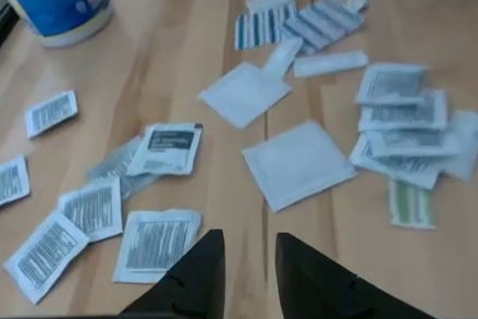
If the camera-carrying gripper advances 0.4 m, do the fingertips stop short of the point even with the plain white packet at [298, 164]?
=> no
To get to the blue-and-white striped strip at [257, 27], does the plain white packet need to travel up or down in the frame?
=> up
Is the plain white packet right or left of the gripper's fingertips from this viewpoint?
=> right
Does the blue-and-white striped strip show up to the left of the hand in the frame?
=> no
